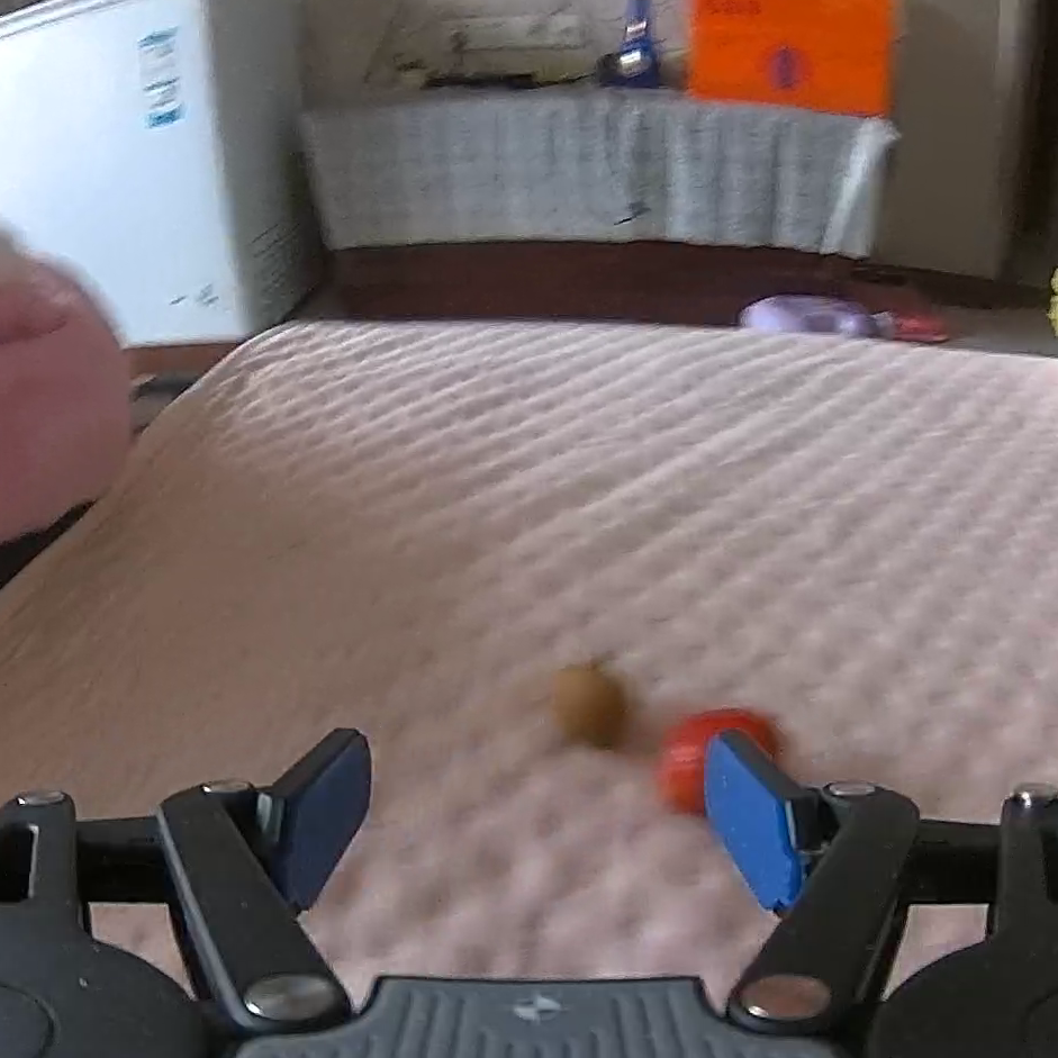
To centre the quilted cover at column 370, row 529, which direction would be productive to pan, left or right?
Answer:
left
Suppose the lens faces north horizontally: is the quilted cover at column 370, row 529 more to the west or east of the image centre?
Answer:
west
